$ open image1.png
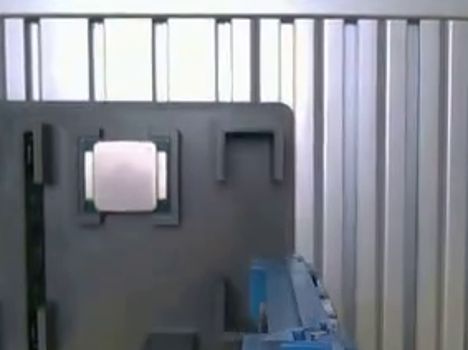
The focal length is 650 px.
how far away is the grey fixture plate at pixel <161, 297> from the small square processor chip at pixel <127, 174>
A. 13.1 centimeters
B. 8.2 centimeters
B
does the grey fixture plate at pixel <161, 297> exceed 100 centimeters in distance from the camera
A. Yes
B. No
B
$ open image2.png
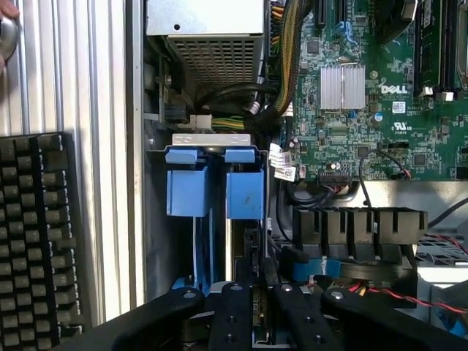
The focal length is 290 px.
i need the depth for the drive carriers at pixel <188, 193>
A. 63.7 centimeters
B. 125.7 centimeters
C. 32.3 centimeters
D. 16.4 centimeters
D
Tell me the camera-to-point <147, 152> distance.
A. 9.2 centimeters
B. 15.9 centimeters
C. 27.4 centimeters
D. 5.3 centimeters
B
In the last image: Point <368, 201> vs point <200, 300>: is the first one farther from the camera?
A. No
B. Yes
B
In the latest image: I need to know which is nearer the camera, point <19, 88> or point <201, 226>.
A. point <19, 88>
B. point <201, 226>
B
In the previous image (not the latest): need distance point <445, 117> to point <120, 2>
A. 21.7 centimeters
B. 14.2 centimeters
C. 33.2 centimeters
A
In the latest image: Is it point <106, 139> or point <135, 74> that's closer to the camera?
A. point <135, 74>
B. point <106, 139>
A
